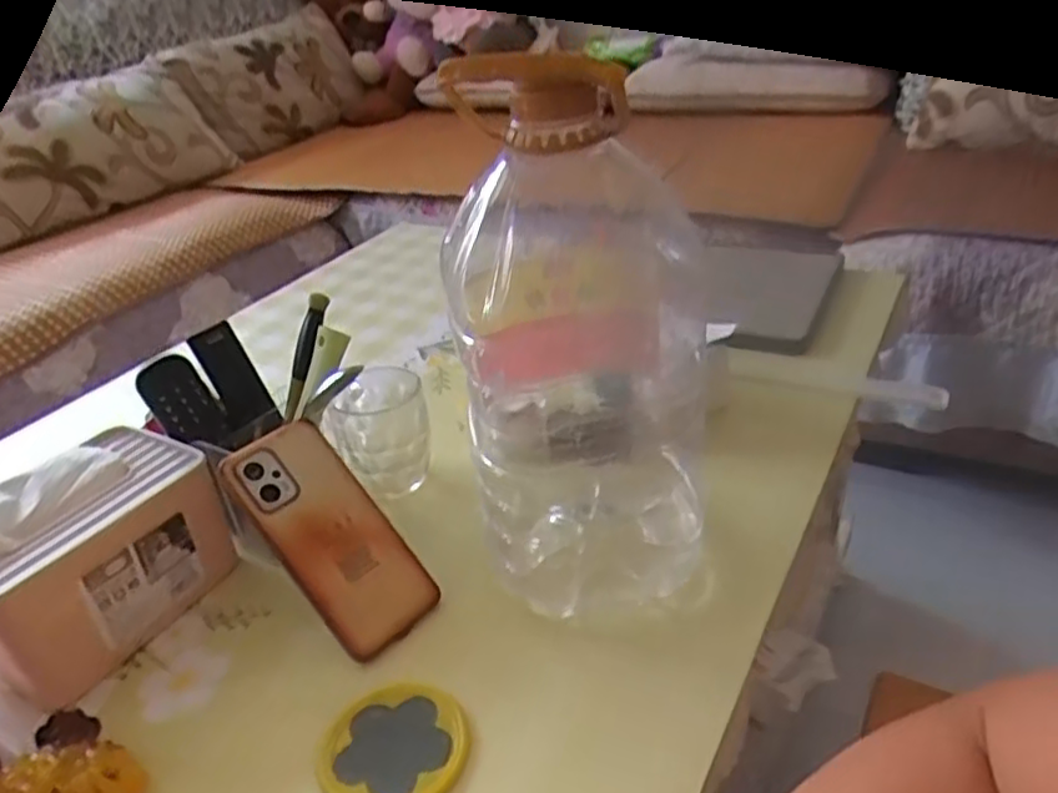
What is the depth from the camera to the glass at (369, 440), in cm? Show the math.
Edges: (382, 365), (383, 498)
Real size across the line of sight ≈ 11.2 cm
Size in pixels = √((383 − 382)² + (498 − 365)²) = 133 px
Focal length ≈ 780 px
Depth = focal length × real size / size in pixels = 780 × 11.2 / 133 = 65.7 cm
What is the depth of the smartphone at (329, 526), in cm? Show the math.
Edges: (257, 439), (405, 635)
Real size across the line of sight ≈ 17.0 cm
Size in pixels = √((405 − 257)² + (635 − 439)²) = 246 px
Depth = focal length × real size / size in pixels = 780 × 17.0 / 246 = 53.9 cm
